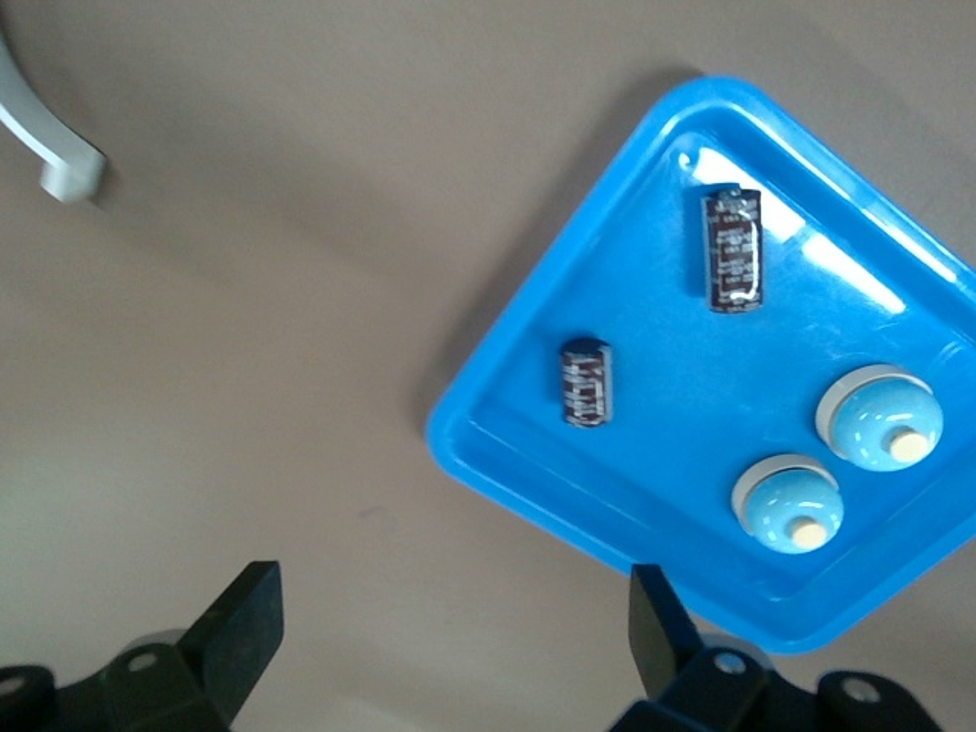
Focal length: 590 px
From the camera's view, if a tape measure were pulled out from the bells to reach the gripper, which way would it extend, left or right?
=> left
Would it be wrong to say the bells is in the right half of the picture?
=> no
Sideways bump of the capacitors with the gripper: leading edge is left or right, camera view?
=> right
